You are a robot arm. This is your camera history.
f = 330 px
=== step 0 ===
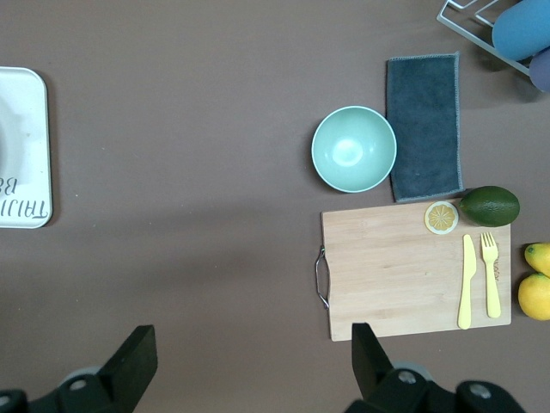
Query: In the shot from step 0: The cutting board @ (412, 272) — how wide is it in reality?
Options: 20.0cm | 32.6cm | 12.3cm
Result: 32.6cm
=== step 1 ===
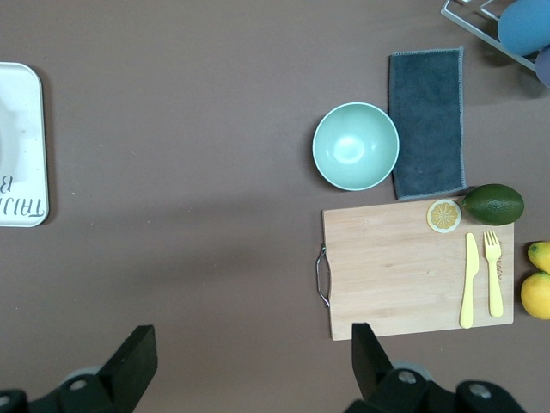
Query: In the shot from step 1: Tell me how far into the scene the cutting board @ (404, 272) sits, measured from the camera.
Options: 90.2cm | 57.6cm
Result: 57.6cm
